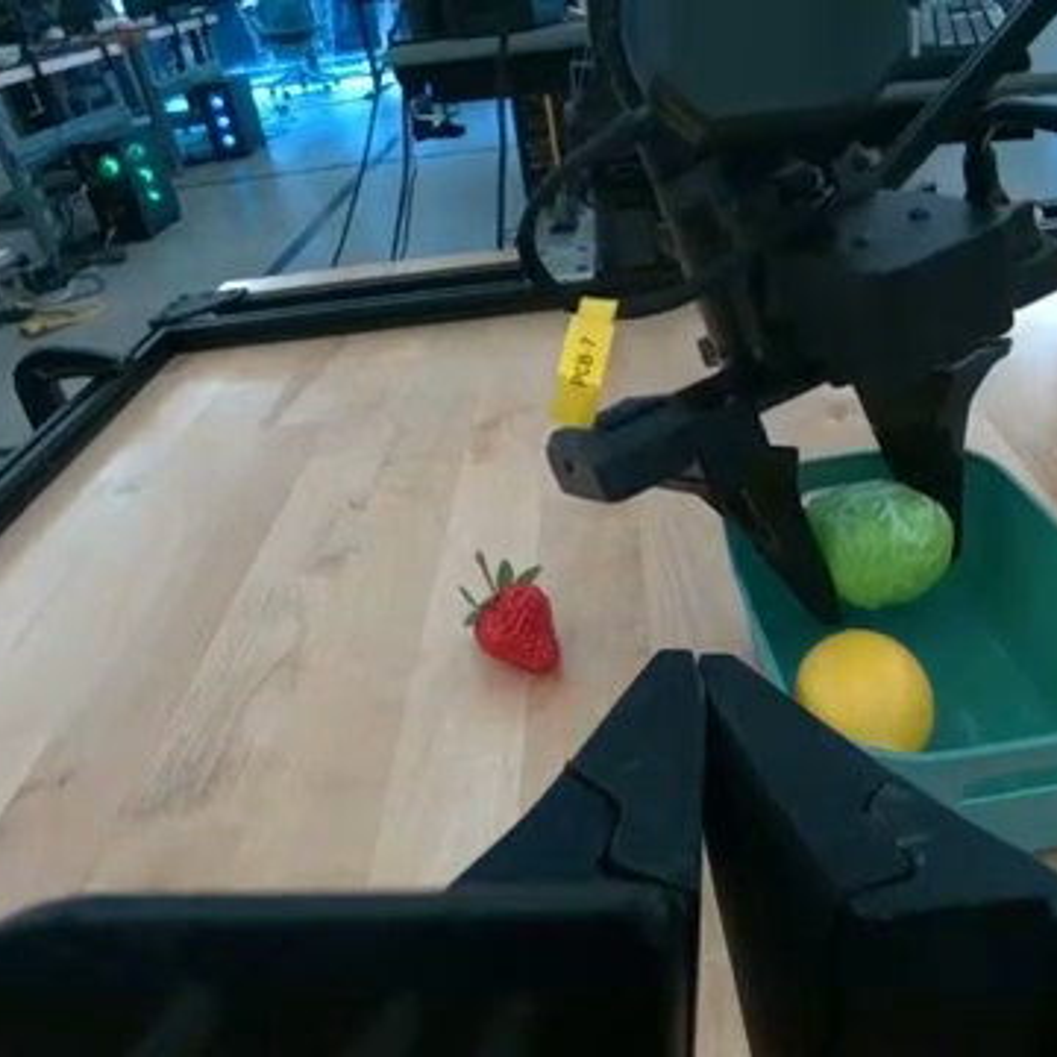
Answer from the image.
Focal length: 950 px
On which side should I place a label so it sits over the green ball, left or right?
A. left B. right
B
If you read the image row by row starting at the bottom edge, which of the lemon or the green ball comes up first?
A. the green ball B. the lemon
B
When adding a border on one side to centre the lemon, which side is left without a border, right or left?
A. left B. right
A
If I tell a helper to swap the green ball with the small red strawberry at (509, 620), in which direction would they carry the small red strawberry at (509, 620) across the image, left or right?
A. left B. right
B
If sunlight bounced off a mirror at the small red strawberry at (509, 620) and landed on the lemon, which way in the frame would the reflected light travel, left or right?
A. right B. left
A
